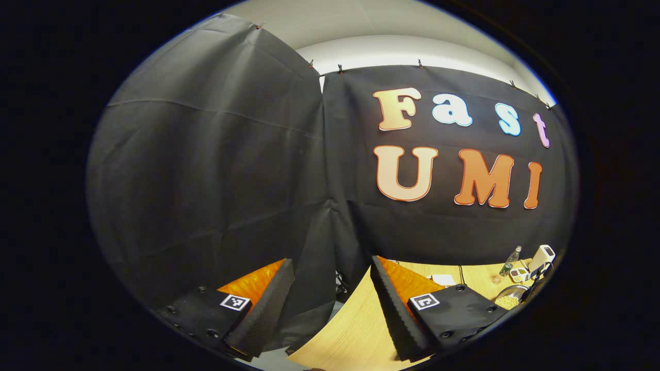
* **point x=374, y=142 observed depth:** 820 mm
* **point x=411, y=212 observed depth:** 765 mm
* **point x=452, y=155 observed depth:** 622 mm
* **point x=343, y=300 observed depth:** 1077 mm
